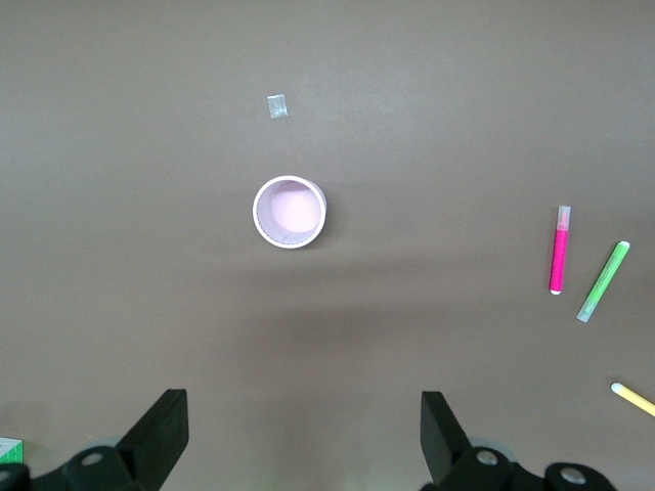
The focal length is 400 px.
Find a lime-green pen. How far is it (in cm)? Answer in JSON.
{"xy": [603, 280], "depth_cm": 57.6}
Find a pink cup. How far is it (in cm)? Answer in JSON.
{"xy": [290, 212], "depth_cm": 58.7}
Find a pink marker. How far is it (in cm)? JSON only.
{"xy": [559, 250], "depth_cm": 57.5}
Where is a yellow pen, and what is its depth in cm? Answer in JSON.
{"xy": [631, 397], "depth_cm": 61.2}
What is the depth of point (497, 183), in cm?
56.9
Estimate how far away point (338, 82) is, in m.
0.552
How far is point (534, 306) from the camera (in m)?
0.602
